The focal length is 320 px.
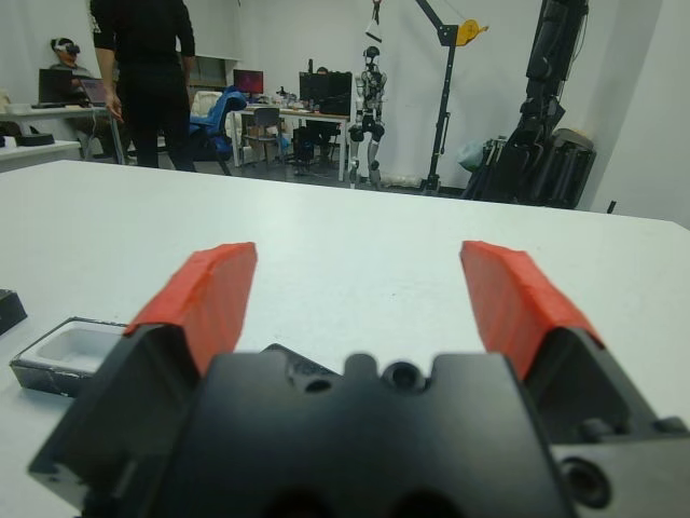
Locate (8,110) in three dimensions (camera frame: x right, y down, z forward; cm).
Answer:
(-211.2, -102.6, 185.3)

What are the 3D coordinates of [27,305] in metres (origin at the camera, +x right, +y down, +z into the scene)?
(-0.278, 0.022, 0.266)

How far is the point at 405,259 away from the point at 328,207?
211 millimetres

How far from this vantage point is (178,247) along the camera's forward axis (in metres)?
0.379

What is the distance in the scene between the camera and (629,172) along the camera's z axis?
1953 mm

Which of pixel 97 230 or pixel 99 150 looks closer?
pixel 97 230

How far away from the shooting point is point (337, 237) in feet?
1.423

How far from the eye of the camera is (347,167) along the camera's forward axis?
3.268 m

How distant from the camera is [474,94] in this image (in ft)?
9.176

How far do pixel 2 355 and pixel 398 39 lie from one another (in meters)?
3.392

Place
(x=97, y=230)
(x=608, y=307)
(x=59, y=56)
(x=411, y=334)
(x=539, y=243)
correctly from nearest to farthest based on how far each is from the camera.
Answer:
1. (x=411, y=334)
2. (x=608, y=307)
3. (x=97, y=230)
4. (x=539, y=243)
5. (x=59, y=56)

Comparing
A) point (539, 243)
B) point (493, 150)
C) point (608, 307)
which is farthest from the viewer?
point (493, 150)

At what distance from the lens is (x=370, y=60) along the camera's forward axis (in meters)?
2.491

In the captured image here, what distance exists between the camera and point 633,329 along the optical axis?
0.293 m

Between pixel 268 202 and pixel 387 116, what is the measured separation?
2936 millimetres

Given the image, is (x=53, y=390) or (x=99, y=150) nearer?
(x=53, y=390)

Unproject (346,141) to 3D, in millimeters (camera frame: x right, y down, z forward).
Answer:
(-88, -1348, 3153)

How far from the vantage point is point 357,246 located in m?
0.415

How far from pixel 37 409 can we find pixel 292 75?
390.9 centimetres

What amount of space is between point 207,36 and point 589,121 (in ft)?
12.296

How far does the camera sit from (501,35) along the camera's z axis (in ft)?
8.427

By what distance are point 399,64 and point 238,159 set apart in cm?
181.0

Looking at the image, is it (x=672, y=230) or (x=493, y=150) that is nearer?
(x=672, y=230)
